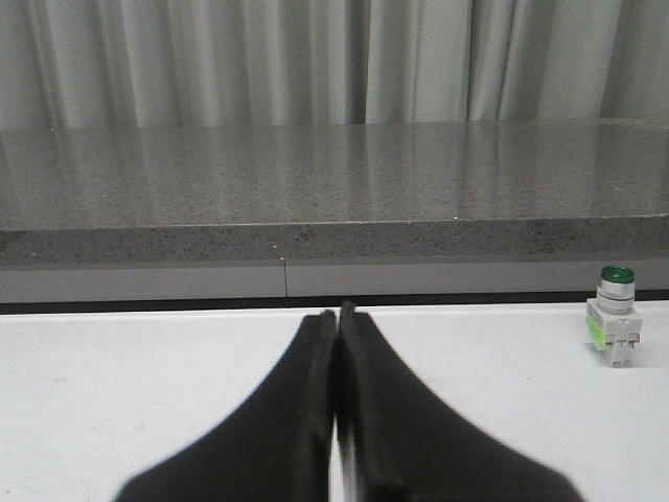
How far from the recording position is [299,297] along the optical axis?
55.6cm

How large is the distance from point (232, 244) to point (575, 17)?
3.024 feet

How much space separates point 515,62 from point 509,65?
0.043ft

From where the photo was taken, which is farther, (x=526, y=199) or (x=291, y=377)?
(x=526, y=199)

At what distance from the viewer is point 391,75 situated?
1.075 metres

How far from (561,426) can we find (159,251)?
0.392 metres

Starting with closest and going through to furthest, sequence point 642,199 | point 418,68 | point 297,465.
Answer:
point 297,465 → point 642,199 → point 418,68

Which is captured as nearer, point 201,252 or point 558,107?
point 201,252

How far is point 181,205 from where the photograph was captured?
58.0 centimetres

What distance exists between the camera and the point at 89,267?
1.758 feet

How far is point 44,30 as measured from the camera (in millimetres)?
1058

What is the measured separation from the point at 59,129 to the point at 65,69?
140 millimetres

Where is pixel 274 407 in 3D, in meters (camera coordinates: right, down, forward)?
(-0.009, 0.027, 0.078)

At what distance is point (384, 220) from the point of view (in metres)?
0.515

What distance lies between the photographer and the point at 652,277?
53.6 cm

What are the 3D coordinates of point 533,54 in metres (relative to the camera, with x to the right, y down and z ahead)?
(0.413, -0.360, 1.075)

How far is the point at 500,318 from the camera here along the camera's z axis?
1.688 ft

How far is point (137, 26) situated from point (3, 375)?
0.803 meters

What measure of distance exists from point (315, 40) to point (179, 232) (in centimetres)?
68.1

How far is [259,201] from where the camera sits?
0.589 m

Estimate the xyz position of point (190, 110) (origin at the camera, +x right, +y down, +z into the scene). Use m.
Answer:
(-0.314, -0.255, 1.118)

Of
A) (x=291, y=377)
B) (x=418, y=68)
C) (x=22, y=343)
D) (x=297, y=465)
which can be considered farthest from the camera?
(x=418, y=68)
